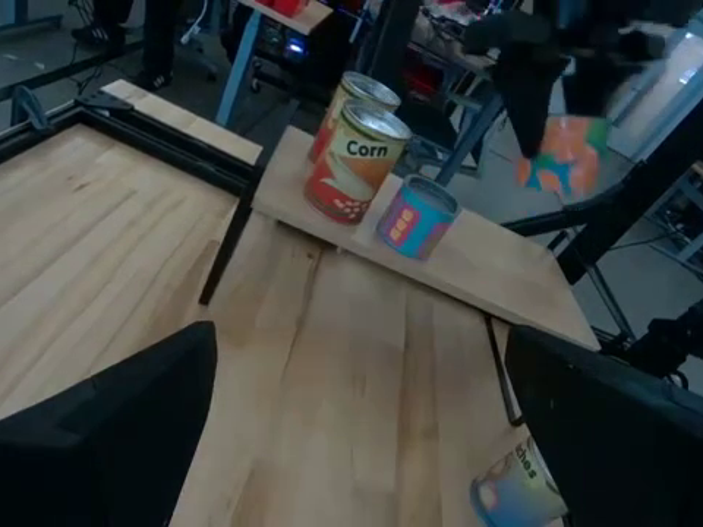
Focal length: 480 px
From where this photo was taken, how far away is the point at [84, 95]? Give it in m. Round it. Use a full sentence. The camera sees the point at [84, 95] at a depth of 0.67 meters.
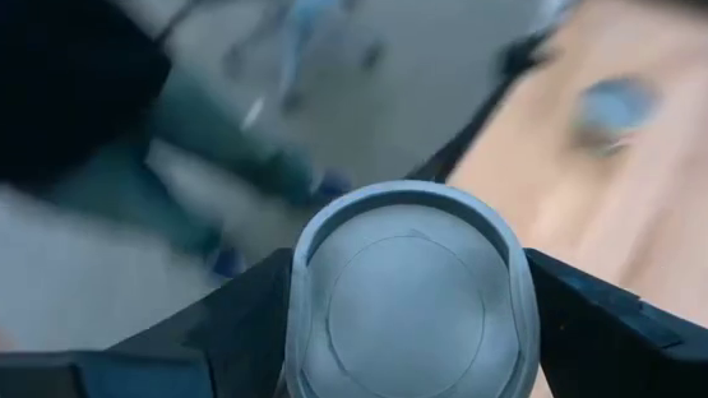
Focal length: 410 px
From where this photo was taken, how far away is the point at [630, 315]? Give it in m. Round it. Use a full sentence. The camera sees the point at [630, 315] at a depth of 0.07 meters.
